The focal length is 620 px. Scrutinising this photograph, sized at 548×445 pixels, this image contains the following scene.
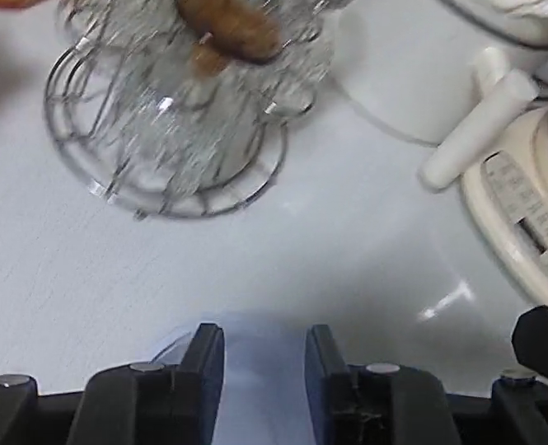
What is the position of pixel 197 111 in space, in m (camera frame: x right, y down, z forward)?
(-0.040, -0.057, 0.315)

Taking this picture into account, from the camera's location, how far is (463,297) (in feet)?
1.421

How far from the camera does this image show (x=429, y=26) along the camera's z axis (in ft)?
1.319

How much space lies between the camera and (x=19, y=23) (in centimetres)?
41.4

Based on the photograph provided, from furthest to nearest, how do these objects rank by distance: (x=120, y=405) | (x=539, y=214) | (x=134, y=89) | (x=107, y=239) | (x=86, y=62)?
1. (x=539, y=214)
2. (x=86, y=62)
3. (x=107, y=239)
4. (x=134, y=89)
5. (x=120, y=405)

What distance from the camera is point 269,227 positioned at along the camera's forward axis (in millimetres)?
403

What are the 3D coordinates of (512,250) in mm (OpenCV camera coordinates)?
(174, 21, 429)

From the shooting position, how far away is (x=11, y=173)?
13.94 inches

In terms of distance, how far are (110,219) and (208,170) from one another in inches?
2.81

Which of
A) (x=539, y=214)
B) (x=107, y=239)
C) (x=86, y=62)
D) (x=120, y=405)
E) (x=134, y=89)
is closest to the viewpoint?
(x=120, y=405)

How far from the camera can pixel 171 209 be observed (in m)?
0.381

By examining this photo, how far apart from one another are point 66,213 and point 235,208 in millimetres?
108

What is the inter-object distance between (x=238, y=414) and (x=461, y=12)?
0.289 m

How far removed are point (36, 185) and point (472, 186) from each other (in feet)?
1.011

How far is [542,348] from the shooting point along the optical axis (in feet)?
0.533

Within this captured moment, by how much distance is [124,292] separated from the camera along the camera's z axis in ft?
1.130

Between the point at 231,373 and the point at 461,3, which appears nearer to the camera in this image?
the point at 231,373

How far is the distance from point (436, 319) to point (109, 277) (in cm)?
22.0

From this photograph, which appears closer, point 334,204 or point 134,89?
point 134,89

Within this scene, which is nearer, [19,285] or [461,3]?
[19,285]

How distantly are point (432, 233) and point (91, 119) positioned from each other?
257mm

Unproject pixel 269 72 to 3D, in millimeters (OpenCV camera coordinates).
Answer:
(-3, -84, 340)

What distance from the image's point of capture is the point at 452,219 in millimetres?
469
